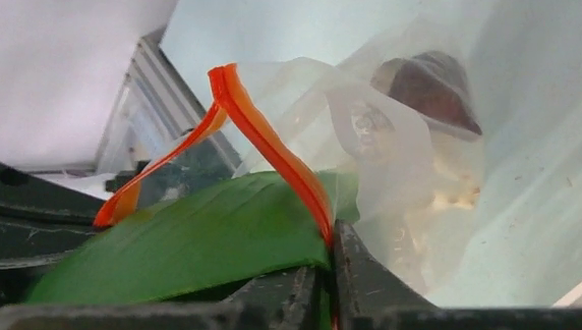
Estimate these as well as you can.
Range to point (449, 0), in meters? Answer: approx. 0.382 m
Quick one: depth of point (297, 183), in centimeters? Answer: approx. 12.5 cm
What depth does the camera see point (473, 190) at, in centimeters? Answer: approx. 35.6 cm
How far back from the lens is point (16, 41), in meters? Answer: approx. 0.638 m
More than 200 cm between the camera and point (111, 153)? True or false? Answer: false
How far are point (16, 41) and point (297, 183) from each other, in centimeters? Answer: approx. 66.1 cm
